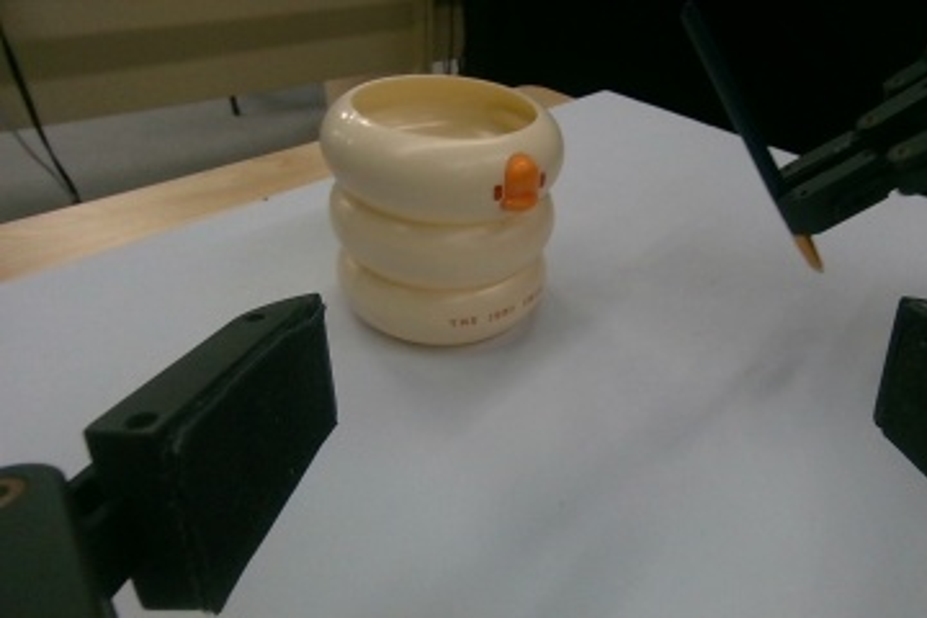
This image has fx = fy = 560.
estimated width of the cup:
9.7 centimeters
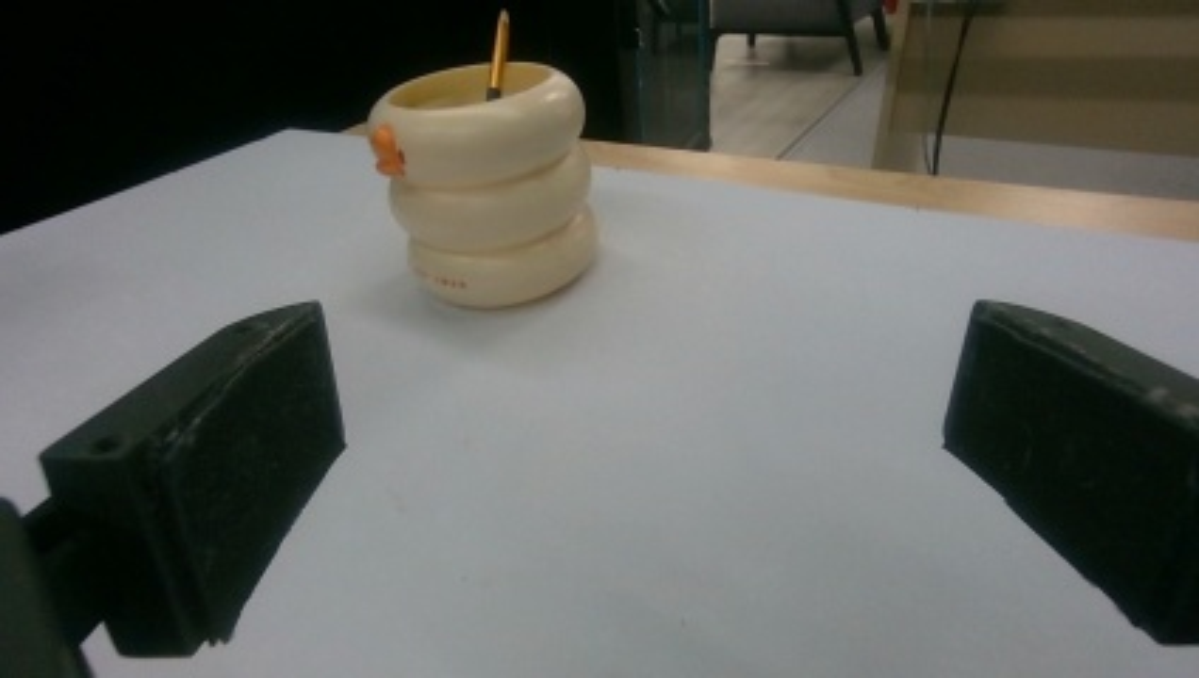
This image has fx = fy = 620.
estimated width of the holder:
9.5 centimeters
